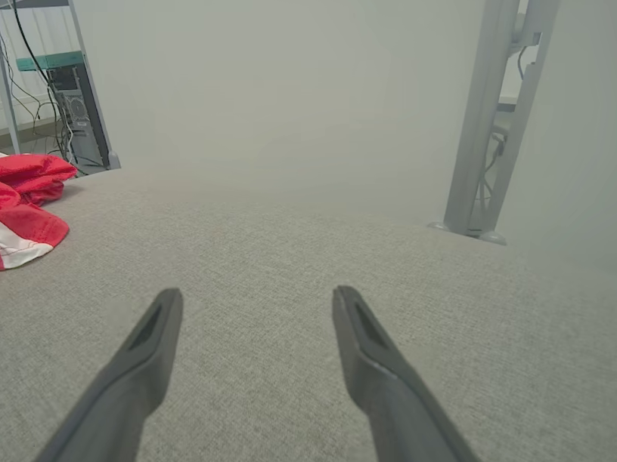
In the real scene, the surface at (414,103) and the surface at (115,217) are separated by 44 centimetres, point to point.
The camera is separated from the surface at (525,136) by 53 centimetres.
The depth of the surface at (355,267) is 26 centimetres.
By my estimate, the surface at (414,103) is 57 centimetres from the camera.
The photo places the surface at (115,217) at a depth of 34 centimetres.
